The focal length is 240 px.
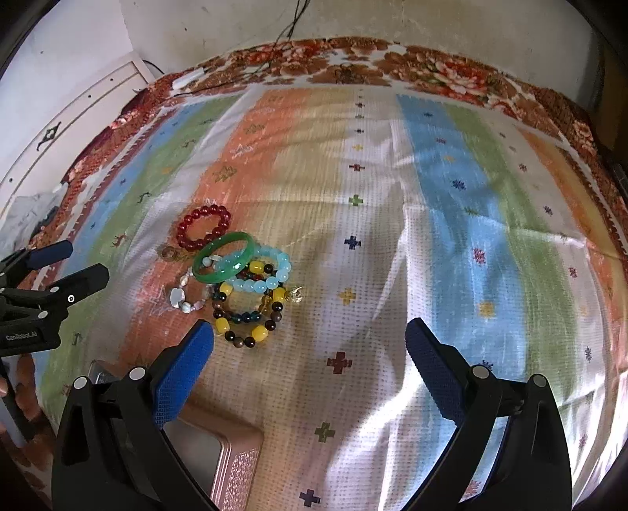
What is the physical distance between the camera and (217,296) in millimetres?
218

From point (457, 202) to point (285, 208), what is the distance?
20.9cm

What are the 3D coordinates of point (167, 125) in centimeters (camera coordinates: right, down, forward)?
(-38.3, -34.6, 48.1)

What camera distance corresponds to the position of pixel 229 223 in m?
0.272

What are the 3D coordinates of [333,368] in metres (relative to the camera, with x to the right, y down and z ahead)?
(0.016, 0.087, 0.176)

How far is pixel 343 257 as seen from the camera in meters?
0.229

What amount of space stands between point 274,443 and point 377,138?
401mm

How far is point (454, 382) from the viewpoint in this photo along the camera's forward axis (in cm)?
6.4

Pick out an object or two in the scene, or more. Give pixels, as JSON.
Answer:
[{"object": "pink tin box", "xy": [232, 460]}]

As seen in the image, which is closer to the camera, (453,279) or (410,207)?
(453,279)

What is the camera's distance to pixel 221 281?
0.212 metres

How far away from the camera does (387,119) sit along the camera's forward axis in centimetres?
37.4

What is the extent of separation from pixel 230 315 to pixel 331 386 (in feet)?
0.360

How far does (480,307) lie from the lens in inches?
7.26

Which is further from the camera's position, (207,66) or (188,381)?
(207,66)

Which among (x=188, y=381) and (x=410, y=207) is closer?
(x=188, y=381)

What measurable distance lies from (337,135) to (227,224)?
221mm

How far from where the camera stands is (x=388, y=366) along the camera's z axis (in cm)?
16.7
